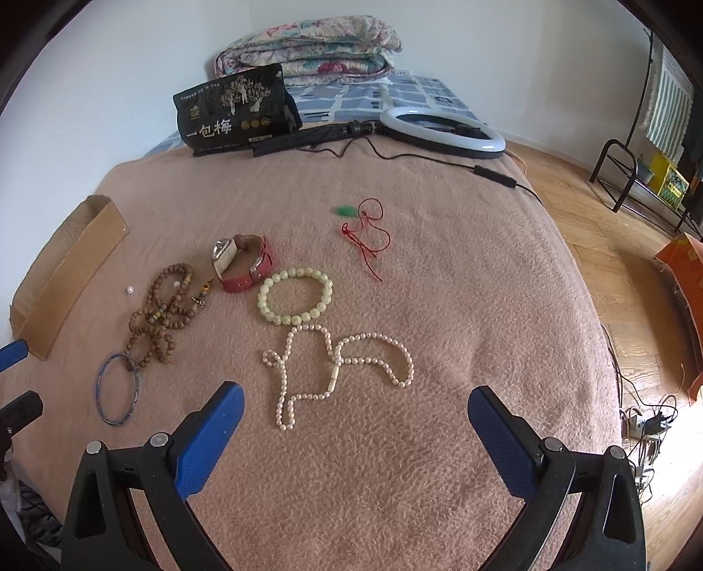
Prompt: Which one is closer up, pixel (282,100) or pixel (532,295)? Format: JSON
Response: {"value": "pixel (532,295)"}

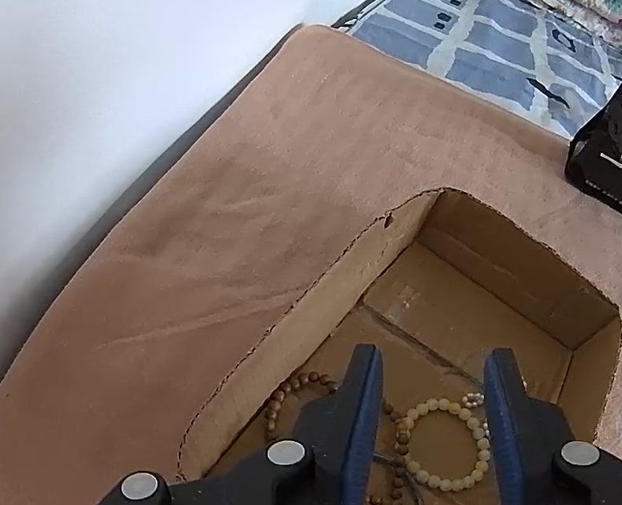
Prompt: Which one is closer up, pixel (144,226) or pixel (227,162)? Format: JSON
Response: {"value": "pixel (144,226)"}

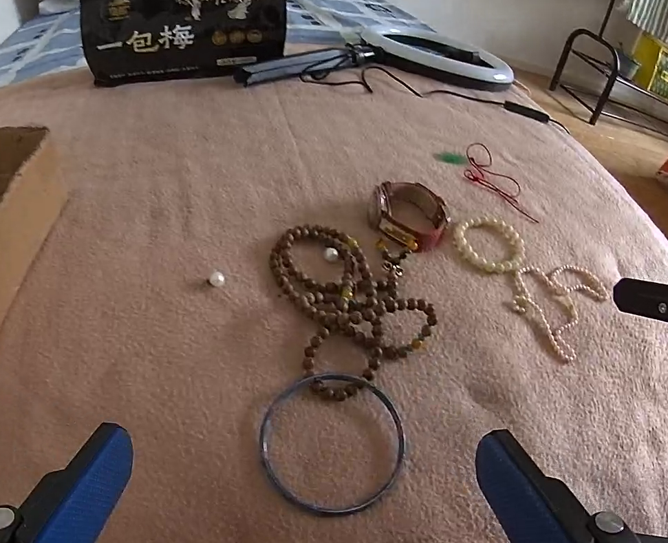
Prompt: Which one is closer up, pixel (9,65) or pixel (86,470)? Format: JSON
Response: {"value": "pixel (86,470)"}

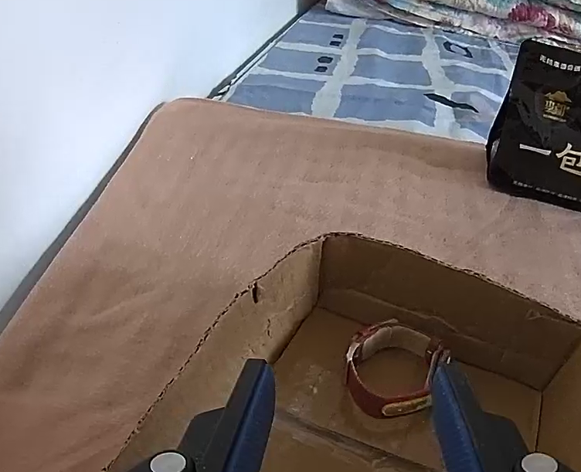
Prompt: Which one is closer up, pixel (504,130) or pixel (397,401)? Format: JSON
Response: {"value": "pixel (397,401)"}

